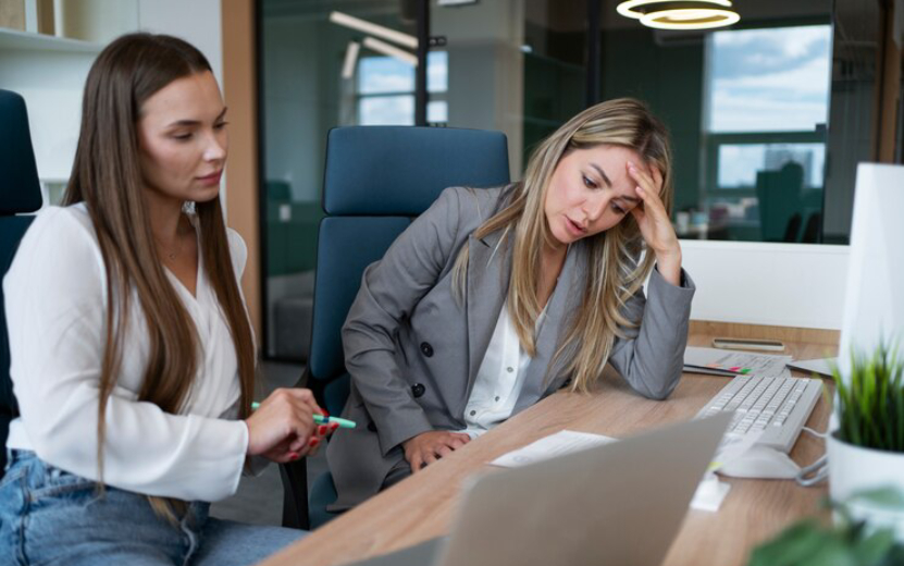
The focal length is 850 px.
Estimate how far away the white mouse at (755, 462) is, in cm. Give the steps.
Opposite edges: (721, 467), (801, 470)
True size ≈ 9.8 cm
Size in the image = √((801 − 721)² + (470 − 467)²) = 80 px
Depth = focal length × true size ÷ size in the image = 850 × 9.8 ÷ 80 = 104.1 cm
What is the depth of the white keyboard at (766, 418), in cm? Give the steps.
Opposite edges: (704, 405), (804, 427)
True size ≈ 16.5 cm
Size in the image = √((804 − 704)² + (427 − 405)²) = 102 px
Depth = focal length × true size ÷ size in the image = 850 × 16.5 ÷ 102 = 137.5 cm
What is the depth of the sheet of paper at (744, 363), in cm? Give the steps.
Opposite edges: (683, 359), (788, 370)
True size ≈ 22.2 cm
Size in the image = √((788 − 683)² + (370 − 359)²) = 106 px
Depth = focal length × true size ÷ size in the image = 850 × 22.2 ÷ 106 = 178.0 cm
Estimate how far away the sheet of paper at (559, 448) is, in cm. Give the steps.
Opposite edges: (490, 464), (604, 435)
True size ≈ 15.7 cm
Size in the image = √((604 − 490)² + (464 − 435)²) = 118 px
Depth = focal length × true size ÷ size in the image = 850 × 15.7 ÷ 118 = 113.1 cm
